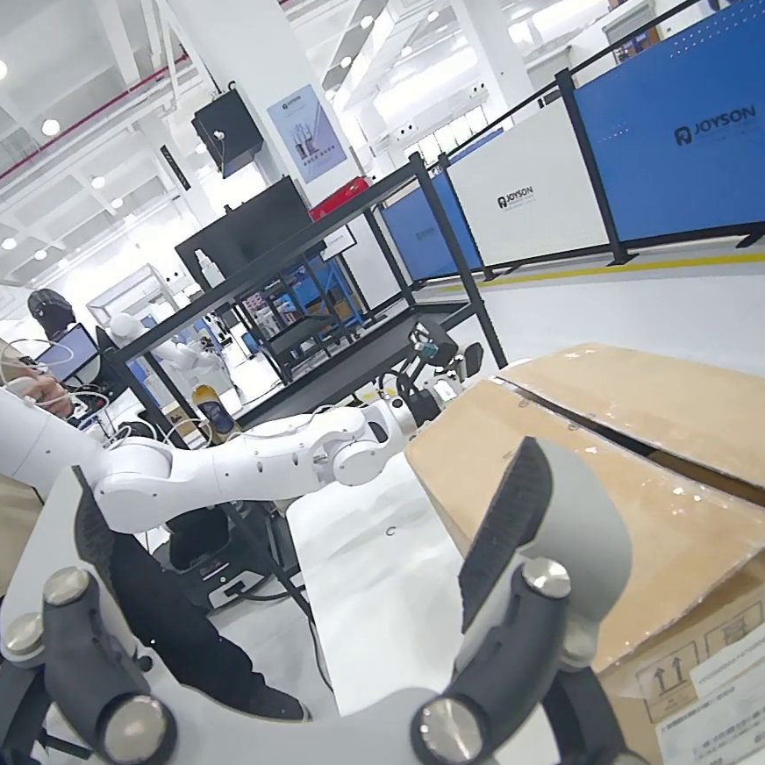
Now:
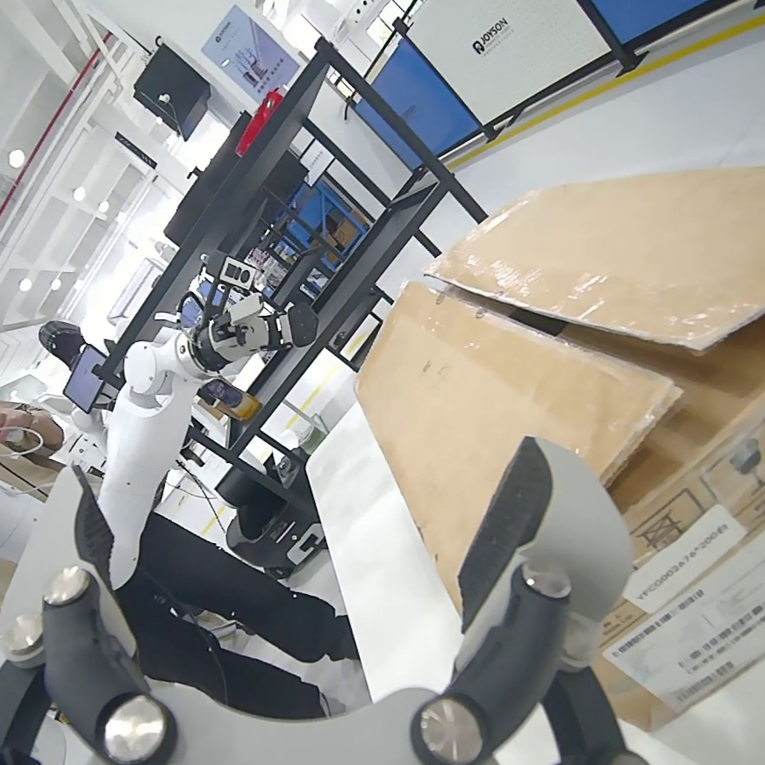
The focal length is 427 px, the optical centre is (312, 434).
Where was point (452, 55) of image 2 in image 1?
[477, 200]
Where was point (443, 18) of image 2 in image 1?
[479, 169]
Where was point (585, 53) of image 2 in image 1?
[588, 238]
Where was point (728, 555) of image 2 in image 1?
[760, 662]
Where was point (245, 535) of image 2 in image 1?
[173, 564]
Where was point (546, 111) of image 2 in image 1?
[540, 273]
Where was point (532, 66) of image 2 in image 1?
[538, 231]
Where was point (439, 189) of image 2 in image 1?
[469, 308]
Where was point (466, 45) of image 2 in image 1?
[492, 196]
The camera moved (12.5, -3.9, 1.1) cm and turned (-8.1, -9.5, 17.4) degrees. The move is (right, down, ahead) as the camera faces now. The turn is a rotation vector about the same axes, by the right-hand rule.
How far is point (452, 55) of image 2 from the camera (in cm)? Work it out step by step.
Match in image 1: (477, 200)
Lens distortion: too large to triangulate
Depth by eye ≈ 276.1 cm
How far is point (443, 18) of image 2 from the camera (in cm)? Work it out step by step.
Match in image 1: (479, 169)
Lens distortion: too large to triangulate
Depth by eye ≈ 253.3 cm
